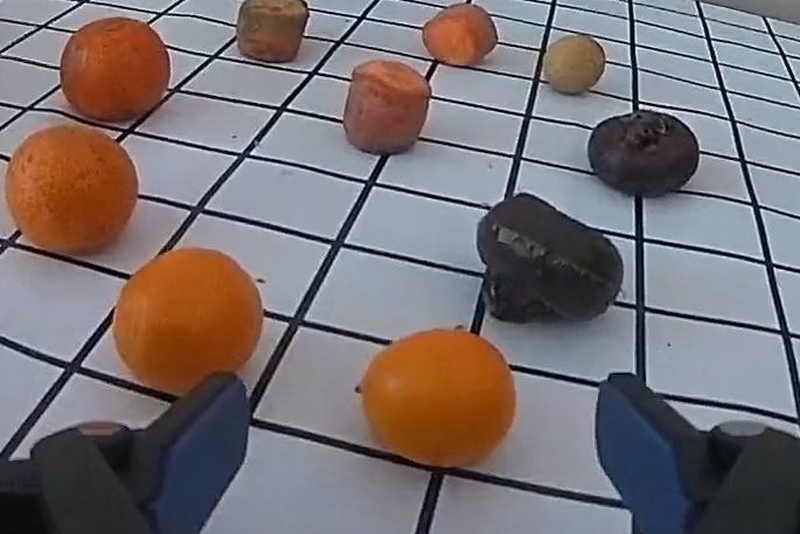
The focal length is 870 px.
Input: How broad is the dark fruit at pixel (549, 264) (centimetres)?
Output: About 3.8 cm
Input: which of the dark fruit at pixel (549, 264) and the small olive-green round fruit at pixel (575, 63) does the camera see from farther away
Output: The small olive-green round fruit
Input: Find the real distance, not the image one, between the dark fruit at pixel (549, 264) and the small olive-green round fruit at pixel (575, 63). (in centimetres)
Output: About 17.5 cm
